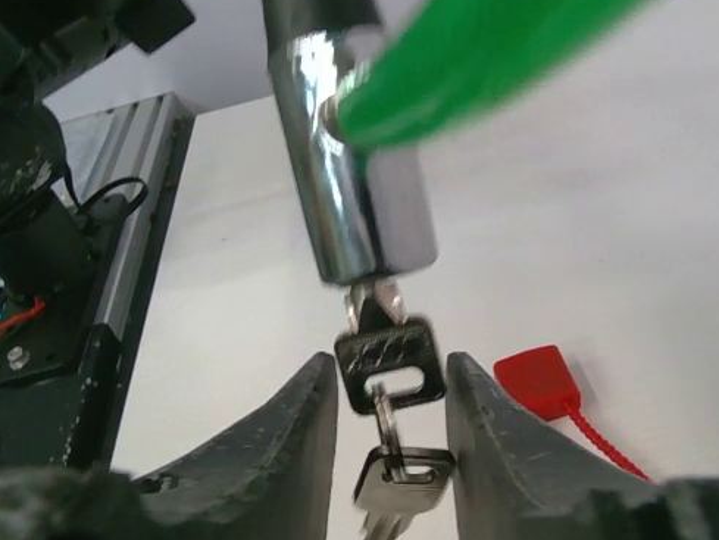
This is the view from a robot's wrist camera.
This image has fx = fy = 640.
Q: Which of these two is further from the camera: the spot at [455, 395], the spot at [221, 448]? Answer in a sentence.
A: Of the two, the spot at [455, 395] and the spot at [221, 448], the farther is the spot at [455, 395].
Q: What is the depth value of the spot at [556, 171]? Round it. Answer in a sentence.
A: The estimated depth of the spot at [556, 171] from the camera is 17 inches.
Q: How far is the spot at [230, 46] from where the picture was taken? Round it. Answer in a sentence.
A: From where the picture was taken, the spot at [230, 46] is about 27 inches away.
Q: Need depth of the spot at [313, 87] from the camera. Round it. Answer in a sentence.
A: Looking through the camera, the spot at [313, 87] is about 4 inches away.
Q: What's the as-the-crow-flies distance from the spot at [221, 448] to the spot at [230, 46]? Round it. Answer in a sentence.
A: The actual distance between the spot at [221, 448] and the spot at [230, 46] is close to 26 inches.
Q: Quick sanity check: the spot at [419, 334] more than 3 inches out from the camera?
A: Yes.
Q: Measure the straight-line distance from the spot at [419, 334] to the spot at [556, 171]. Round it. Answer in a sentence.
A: The direct distance between the spot at [419, 334] and the spot at [556, 171] works out to 14 inches.
